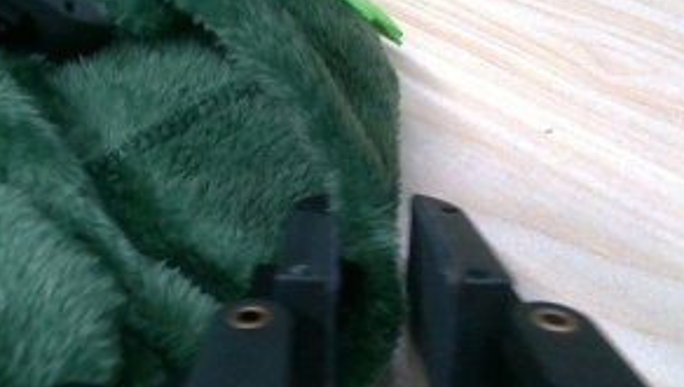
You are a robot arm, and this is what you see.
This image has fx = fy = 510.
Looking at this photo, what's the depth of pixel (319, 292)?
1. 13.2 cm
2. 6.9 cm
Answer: 2. 6.9 cm
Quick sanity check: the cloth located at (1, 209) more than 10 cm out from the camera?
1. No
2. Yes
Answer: 1. No
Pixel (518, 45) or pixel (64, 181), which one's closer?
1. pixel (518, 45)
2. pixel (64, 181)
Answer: 2. pixel (64, 181)
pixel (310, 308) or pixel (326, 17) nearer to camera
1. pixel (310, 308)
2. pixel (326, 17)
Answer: 1. pixel (310, 308)
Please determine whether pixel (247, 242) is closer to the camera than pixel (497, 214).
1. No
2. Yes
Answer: 2. Yes
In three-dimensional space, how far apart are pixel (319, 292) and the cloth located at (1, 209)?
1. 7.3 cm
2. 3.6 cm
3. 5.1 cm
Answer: 3. 5.1 cm
